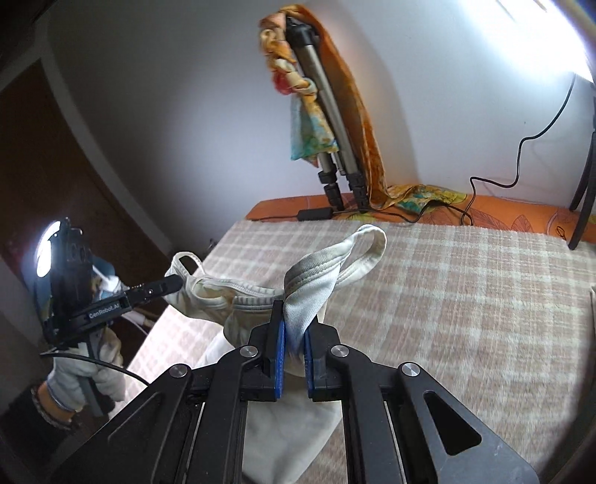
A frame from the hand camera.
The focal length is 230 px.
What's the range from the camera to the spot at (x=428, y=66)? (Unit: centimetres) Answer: 18.6
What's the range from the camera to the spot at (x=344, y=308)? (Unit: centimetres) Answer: 24.7
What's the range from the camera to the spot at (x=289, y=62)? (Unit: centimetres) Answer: 21.4
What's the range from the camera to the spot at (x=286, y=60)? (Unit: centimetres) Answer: 21.2
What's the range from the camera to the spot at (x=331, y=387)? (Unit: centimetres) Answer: 6.6
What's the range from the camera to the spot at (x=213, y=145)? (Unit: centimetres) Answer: 51.0
